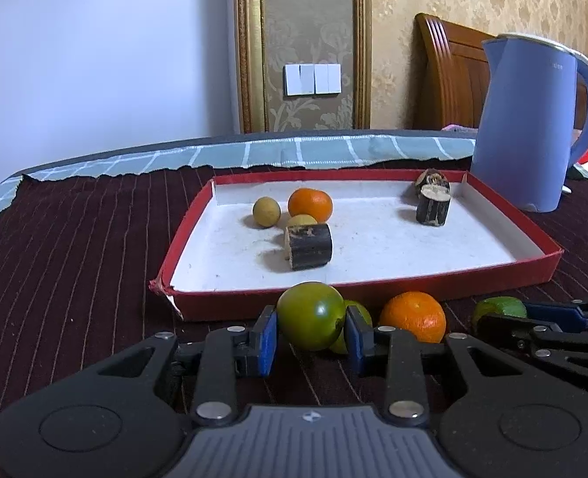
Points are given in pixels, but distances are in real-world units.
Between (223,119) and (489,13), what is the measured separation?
4.006 feet

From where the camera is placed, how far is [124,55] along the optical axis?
0.72 meters

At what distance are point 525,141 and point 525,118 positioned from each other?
0.101 ft

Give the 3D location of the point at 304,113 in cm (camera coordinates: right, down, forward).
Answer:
(2.7, -36.6, 91.0)

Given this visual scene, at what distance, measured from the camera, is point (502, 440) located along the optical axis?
4.3cm

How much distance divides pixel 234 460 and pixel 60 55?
104.8 centimetres

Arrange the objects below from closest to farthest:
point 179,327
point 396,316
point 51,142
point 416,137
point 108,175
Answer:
1. point 396,316
2. point 179,327
3. point 108,175
4. point 416,137
5. point 51,142

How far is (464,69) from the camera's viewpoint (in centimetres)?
97.3

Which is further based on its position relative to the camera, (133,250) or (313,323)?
(133,250)

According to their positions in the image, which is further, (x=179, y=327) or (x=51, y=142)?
(x=51, y=142)

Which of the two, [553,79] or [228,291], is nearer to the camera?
[228,291]

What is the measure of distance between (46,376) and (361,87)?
1017 millimetres

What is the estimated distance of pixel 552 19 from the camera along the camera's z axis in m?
1.10

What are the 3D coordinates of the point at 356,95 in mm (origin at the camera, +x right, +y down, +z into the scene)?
(191, -446, 937)

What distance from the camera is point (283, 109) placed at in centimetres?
88.0

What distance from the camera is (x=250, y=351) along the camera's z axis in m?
0.10

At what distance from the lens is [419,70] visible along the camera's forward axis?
1.02 meters

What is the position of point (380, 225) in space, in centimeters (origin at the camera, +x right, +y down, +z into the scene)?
(8.7, -1.3, 32.3)

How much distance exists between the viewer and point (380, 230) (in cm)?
31.7

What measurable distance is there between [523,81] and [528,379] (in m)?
0.40

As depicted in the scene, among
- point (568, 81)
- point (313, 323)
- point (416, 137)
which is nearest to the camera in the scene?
point (313, 323)

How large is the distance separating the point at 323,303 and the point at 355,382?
2.78 inches

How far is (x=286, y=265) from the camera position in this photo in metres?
0.28
